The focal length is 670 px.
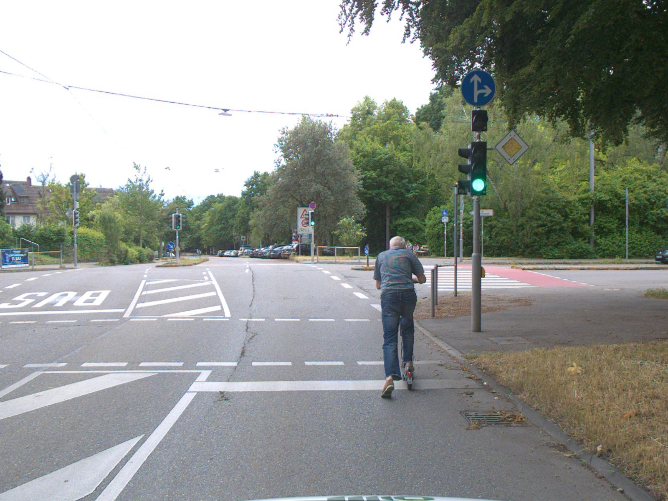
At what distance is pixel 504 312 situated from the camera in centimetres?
1430

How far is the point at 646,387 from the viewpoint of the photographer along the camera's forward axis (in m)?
5.84

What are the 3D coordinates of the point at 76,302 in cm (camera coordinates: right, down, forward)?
(-636, 121, 1680)

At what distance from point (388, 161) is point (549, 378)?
178 ft

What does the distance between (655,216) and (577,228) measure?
15.8 ft

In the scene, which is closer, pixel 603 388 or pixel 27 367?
pixel 603 388

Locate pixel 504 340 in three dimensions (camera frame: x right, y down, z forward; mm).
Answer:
(2624, 1310, 10308)

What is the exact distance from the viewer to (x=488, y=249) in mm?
42972

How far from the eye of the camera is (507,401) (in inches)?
263

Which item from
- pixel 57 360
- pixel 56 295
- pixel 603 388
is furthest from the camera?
pixel 56 295

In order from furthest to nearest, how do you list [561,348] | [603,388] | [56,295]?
[56,295] > [561,348] > [603,388]

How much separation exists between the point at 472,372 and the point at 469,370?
141 mm

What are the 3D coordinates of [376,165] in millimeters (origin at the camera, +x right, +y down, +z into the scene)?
(3862, -7259, 60553)

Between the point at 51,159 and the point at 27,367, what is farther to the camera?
the point at 51,159

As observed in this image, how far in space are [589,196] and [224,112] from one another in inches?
984

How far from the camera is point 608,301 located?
15931 mm

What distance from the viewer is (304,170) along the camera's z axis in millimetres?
50937

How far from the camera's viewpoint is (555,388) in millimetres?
6038

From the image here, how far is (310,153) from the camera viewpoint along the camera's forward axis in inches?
2003

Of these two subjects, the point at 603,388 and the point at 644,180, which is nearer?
the point at 603,388

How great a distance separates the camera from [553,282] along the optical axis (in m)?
24.6

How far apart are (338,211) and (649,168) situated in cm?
2361

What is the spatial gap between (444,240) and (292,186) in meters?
13.0
